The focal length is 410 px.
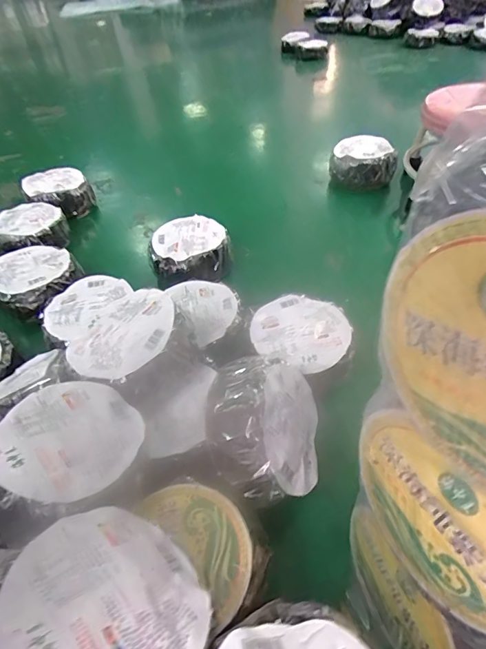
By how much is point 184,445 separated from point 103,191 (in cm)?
102.8

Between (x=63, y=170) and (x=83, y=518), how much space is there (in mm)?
1060

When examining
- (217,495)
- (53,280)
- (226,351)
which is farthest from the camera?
(53,280)

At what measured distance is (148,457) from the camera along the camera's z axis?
51.7 centimetres

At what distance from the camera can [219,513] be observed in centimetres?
46.4

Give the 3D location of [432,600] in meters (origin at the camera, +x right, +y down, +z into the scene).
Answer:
(0.147, 0.214, 0.315)

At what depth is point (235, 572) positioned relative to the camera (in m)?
0.425

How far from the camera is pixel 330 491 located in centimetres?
62.4

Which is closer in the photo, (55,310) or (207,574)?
(207,574)

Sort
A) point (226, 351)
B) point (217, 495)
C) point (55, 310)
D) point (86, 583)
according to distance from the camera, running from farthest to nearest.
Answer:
point (55, 310)
point (226, 351)
point (217, 495)
point (86, 583)

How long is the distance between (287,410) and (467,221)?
1.210ft

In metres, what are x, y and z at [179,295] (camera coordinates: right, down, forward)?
(-0.117, -0.052, 0.746)

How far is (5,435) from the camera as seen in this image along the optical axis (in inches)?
17.21

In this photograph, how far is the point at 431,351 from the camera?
0.208 m

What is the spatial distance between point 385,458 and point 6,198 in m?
1.334

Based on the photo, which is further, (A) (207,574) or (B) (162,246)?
(B) (162,246)

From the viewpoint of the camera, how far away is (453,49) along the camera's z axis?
1973 millimetres

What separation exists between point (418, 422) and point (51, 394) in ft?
1.387

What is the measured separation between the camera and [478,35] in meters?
1.957

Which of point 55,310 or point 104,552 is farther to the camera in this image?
point 55,310

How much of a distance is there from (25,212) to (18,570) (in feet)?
2.981

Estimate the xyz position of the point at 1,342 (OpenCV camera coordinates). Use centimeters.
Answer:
(-41.3, 3.1, 69.4)

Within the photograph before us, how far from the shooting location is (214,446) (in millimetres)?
479
